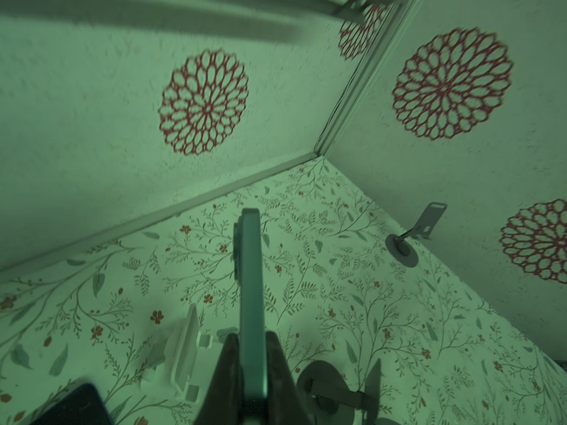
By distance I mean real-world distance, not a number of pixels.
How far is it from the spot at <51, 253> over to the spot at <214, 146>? 30.2 cm
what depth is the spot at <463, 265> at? 68.0 cm
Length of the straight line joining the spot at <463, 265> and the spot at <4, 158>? 90.2 cm
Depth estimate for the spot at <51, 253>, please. 30.9 cm
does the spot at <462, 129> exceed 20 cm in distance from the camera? Yep
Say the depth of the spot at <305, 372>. 34.8 cm
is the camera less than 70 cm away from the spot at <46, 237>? Yep
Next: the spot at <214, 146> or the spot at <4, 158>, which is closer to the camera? The spot at <4, 158>
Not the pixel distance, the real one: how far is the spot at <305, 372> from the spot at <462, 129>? 58.3 cm
